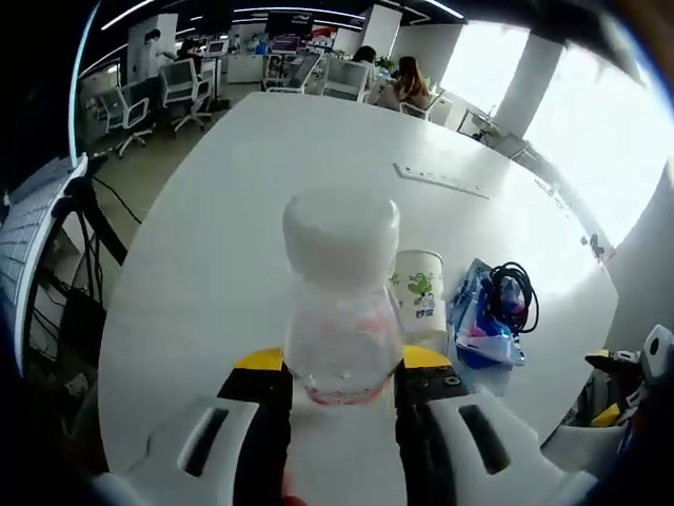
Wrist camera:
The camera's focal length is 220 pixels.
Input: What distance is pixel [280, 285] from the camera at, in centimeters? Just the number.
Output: 22.4
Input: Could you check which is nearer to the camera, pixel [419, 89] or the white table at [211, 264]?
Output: white table at [211, 264]
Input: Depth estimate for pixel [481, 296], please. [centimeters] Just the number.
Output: 24.4
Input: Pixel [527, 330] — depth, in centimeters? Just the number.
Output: 20.6
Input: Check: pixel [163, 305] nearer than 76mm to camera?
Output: No
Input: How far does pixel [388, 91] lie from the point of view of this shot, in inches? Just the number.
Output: 77.1
